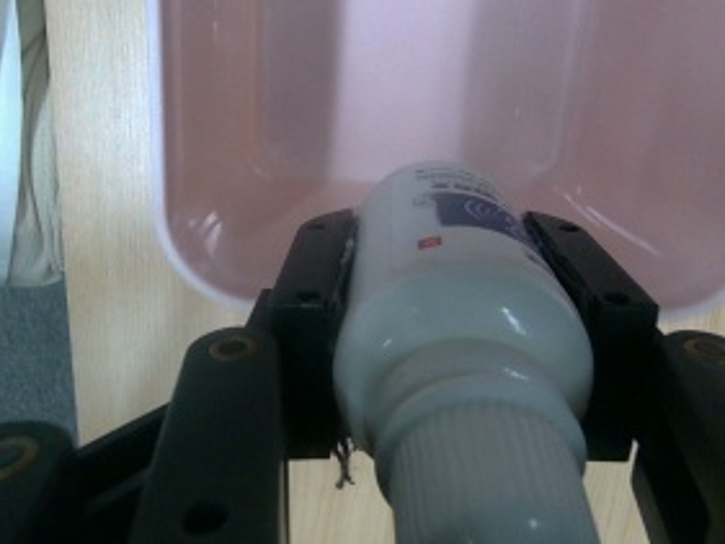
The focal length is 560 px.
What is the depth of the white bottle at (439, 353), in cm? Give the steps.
True span ~ 3.2 cm
Edge pixels: (336, 355), (589, 351)
Apparent span = sqrt((589 - 336)**2 + (355 - 351)**2) = 253 px
Distance = focal length * true span / apparent span = 560 * 3.2 / 253 = 7.1 cm
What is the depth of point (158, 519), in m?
0.048
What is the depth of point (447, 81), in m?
0.250
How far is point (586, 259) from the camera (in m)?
0.085
